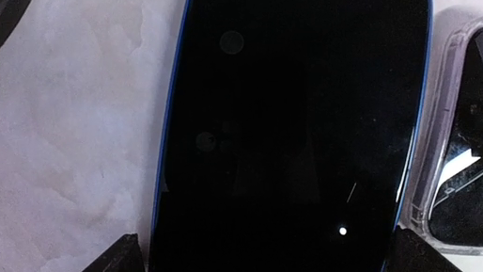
[request] The phone @ <296, 94>: lateral and vertical shift needed to align the TCP? Answer in mm.
[reply] About 8 mm right and 46 mm up.
